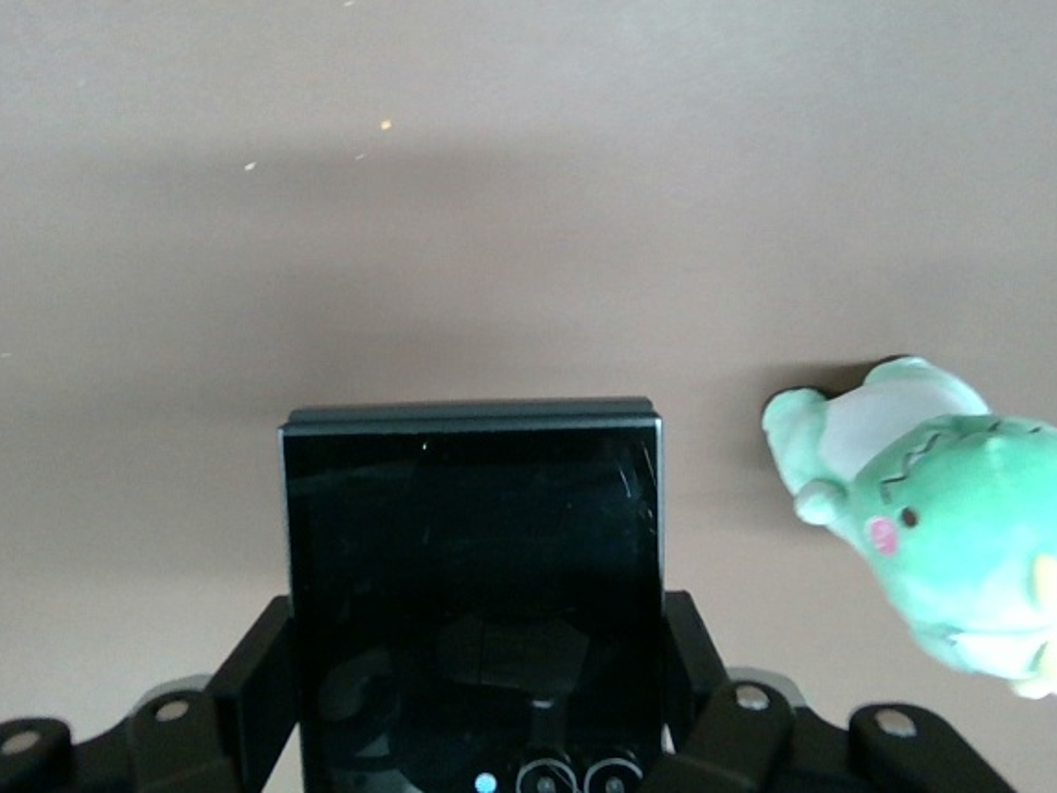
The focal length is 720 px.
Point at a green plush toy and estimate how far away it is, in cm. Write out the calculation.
Location: (976, 510)
Edge pixels: (882, 585), (1050, 427)
Size in pixels = sqrt((1050 - 882)**2 + (585 - 427)**2) = 231 px
True size ~ 9.6 cm
Distance from the camera = focal length * true size / size in pixels = 720 * 9.6 / 231 = 29.9 cm
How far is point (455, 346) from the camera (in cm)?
43.6
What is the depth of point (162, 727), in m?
0.10
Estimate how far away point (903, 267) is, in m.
0.41
